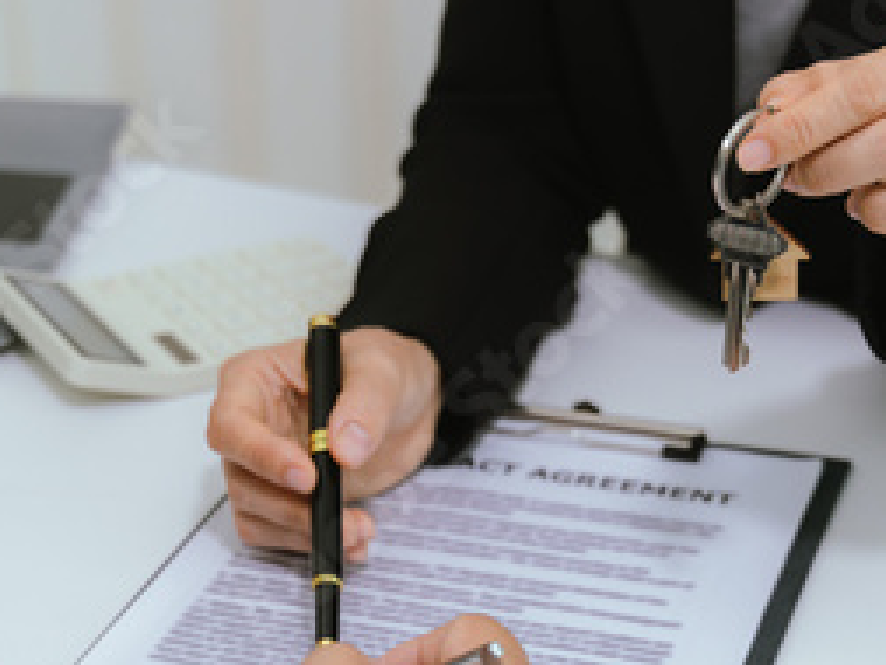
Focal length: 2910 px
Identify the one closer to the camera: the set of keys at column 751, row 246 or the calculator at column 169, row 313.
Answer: the set of keys
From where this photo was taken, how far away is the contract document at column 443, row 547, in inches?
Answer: 45.0 in
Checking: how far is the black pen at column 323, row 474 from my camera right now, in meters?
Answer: 1.123 m
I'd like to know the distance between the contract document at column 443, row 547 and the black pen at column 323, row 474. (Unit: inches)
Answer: 2.3 in
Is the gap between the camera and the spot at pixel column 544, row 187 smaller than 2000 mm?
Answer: yep
